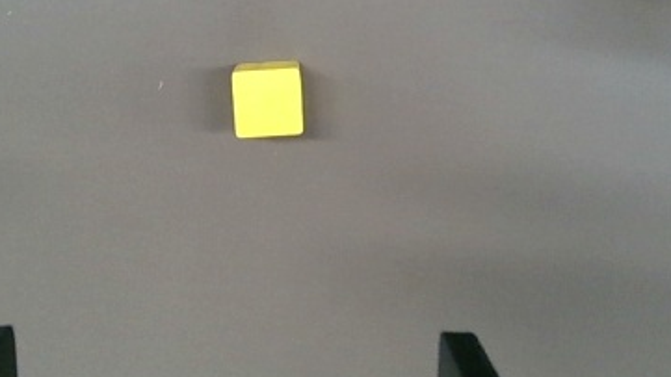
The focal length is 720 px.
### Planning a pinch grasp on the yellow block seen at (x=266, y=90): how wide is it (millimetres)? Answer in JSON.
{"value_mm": 49}

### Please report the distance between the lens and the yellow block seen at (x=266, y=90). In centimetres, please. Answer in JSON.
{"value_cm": 51.8}

